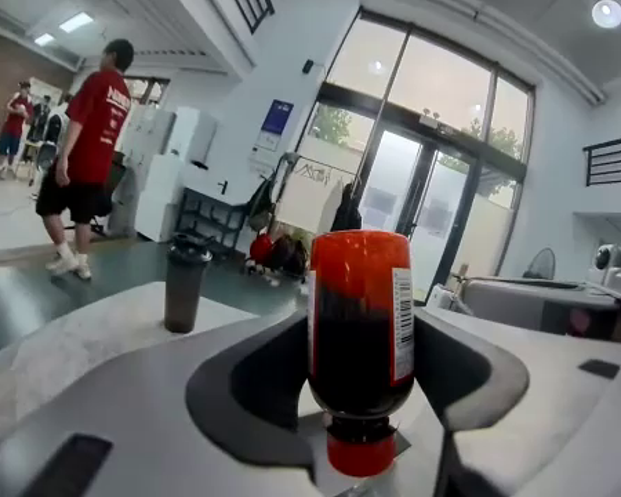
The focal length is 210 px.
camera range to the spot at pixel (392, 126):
8ft.
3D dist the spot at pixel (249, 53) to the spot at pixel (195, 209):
7ft.
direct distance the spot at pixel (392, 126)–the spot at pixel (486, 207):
6ft.
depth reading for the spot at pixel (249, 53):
7ft.
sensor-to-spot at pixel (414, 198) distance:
8ft.
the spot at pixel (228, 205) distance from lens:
8ft.
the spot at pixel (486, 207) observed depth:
8ft.
